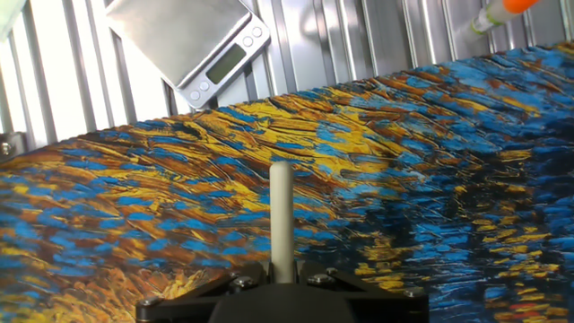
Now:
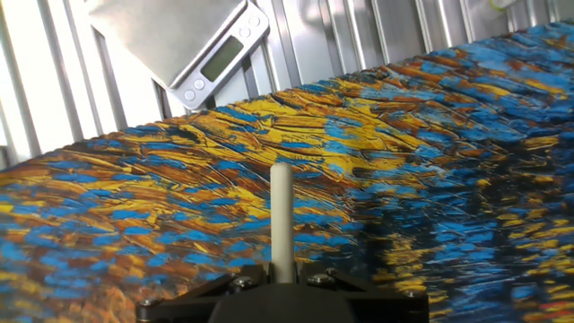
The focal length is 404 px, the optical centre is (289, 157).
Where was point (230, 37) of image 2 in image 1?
[235, 45]
